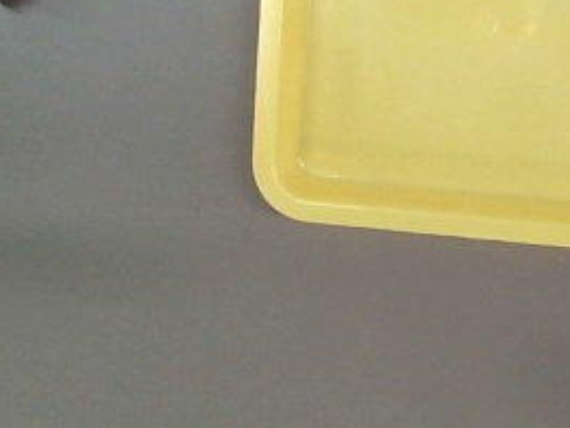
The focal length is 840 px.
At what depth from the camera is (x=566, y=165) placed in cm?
51.8

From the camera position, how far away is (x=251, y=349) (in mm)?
598

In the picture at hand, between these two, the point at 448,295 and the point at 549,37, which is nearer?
the point at 549,37

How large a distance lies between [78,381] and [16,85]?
210mm

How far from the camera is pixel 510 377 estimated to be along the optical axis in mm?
557

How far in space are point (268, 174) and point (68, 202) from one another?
152mm

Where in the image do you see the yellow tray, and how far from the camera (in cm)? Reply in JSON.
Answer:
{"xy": [545, 20], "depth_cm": 50.2}

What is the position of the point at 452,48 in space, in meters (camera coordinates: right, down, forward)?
(0.106, -0.105, 0.520)

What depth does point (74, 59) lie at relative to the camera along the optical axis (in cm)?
58.6

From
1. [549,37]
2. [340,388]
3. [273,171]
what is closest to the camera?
[549,37]

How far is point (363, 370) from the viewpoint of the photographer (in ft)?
1.907

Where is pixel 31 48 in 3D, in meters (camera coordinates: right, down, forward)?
(-0.166, -0.111, 0.592)

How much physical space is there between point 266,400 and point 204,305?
7.9cm

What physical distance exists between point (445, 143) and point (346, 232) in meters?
0.089

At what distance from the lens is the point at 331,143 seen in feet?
1.813

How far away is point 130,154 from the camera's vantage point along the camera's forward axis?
0.590m

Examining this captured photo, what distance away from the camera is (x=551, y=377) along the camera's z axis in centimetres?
55.0

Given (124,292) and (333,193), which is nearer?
(333,193)
